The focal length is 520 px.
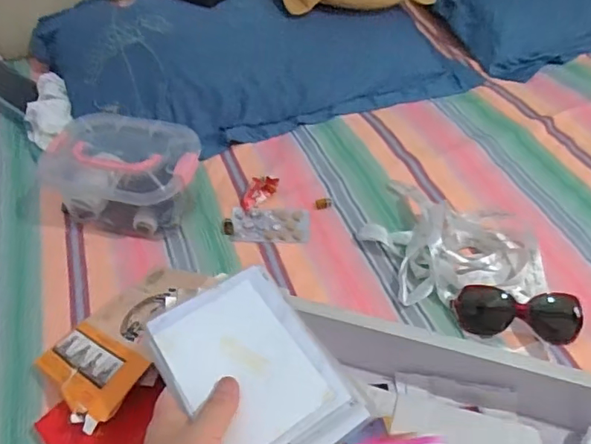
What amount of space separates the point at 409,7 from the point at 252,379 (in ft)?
2.951

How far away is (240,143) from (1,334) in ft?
1.441

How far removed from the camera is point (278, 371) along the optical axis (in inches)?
14.84

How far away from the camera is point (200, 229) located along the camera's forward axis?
71.7cm

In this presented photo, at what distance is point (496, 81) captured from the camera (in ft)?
3.212

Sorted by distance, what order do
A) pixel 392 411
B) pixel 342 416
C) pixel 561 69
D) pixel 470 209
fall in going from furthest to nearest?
pixel 561 69
pixel 470 209
pixel 392 411
pixel 342 416

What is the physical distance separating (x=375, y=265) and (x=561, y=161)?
0.367m

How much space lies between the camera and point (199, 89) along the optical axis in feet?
2.802

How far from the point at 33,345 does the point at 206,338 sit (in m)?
0.303

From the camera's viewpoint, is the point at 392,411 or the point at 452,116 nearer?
the point at 392,411

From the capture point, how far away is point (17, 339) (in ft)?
1.970

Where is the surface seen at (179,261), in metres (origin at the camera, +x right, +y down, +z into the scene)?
(-0.153, 0.053, 0.685)

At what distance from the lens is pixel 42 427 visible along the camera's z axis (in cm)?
52.5

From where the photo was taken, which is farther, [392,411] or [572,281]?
[572,281]

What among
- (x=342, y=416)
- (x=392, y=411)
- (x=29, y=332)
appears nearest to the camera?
(x=342, y=416)

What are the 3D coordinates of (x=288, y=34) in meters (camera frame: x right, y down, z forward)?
(-0.013, -0.336, 0.929)

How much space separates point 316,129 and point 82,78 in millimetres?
396

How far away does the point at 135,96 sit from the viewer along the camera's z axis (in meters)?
0.824

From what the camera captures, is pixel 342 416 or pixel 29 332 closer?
pixel 342 416

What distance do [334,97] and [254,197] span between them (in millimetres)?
272

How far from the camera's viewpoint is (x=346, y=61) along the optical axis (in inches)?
37.53

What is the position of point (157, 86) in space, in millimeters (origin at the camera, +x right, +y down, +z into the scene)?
(-224, -221, 839)

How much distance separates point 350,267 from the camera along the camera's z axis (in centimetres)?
67.1
